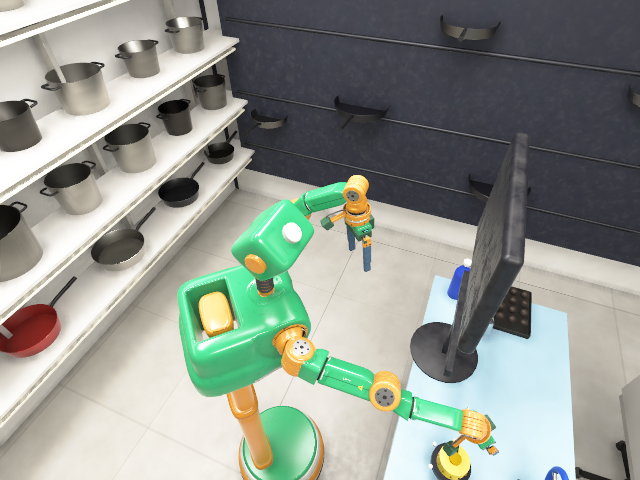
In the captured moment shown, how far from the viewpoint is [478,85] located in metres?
2.050

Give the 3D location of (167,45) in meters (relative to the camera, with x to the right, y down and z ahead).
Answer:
(-0.916, -1.169, 2.316)

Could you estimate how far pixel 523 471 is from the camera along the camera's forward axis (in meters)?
1.227

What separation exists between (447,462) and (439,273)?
177.6cm

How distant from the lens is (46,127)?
5.333ft

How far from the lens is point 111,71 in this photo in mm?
2010

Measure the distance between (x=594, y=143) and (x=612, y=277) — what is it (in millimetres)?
1143

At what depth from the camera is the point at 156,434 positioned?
6.686ft

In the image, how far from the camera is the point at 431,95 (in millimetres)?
2178

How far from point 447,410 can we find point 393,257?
2087 mm

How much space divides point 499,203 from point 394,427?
152.2 cm

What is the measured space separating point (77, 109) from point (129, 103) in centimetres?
21.3

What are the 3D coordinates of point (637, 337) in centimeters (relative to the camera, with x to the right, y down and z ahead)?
(201.0, 61.7, 244.0)

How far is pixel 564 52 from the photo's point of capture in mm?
1812

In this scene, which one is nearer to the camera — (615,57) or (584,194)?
(615,57)

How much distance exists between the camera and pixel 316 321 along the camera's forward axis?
8.284 feet

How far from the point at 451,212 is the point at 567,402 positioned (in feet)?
4.889

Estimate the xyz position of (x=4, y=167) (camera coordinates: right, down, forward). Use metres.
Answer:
(-1.163, -0.267, 1.421)

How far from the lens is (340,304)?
2.619 meters

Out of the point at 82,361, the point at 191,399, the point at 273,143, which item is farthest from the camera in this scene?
the point at 273,143

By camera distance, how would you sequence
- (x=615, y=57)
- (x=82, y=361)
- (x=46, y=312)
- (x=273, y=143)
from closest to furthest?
(x=615, y=57) < (x=46, y=312) < (x=82, y=361) < (x=273, y=143)

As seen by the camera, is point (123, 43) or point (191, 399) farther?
point (191, 399)
